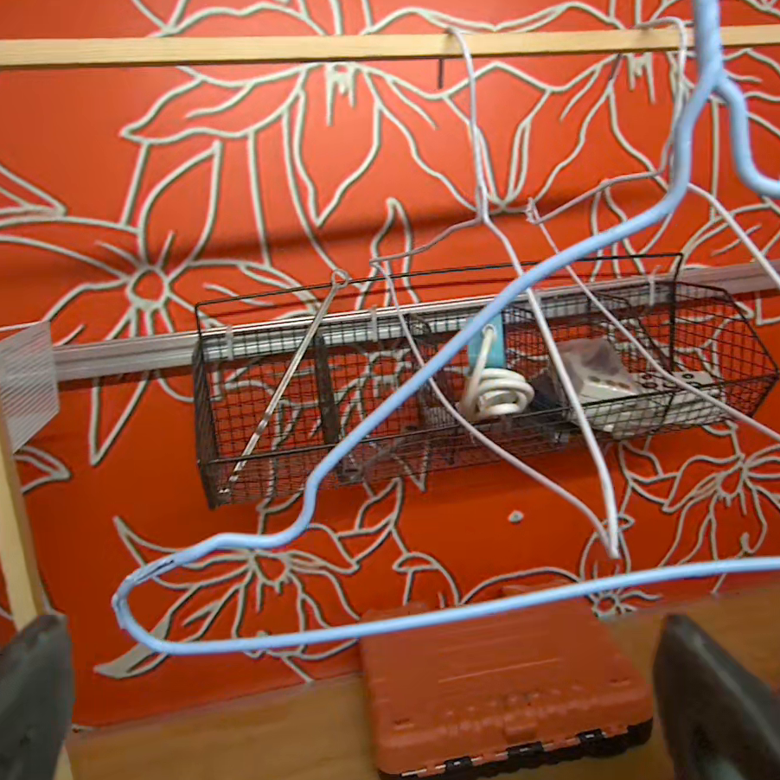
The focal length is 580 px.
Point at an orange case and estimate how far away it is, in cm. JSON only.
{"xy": [520, 689], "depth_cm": 56.2}
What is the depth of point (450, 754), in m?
0.523
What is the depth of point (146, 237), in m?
0.607
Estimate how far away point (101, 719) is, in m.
0.663
